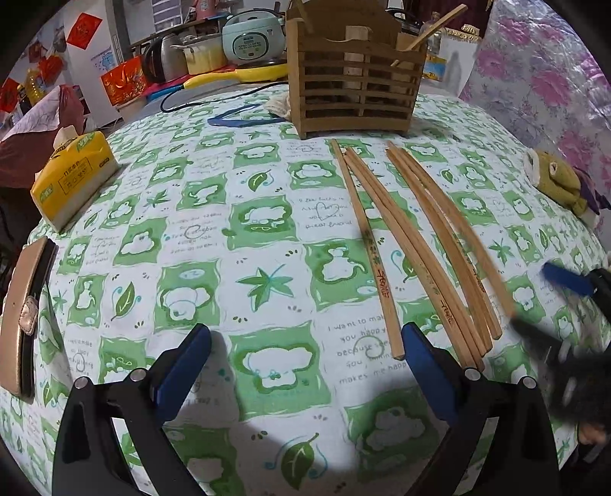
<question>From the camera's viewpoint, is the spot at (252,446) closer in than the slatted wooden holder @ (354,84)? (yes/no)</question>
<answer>Yes</answer>
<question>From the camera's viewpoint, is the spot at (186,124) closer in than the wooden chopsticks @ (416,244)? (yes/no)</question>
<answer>No</answer>
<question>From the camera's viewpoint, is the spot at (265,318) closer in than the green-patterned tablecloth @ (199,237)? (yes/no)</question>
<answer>Yes</answer>
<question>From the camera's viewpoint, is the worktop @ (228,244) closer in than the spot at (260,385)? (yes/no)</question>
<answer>No</answer>
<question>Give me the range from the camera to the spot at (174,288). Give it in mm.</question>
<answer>125</answer>
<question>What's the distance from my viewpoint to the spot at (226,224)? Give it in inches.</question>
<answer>6.1</answer>
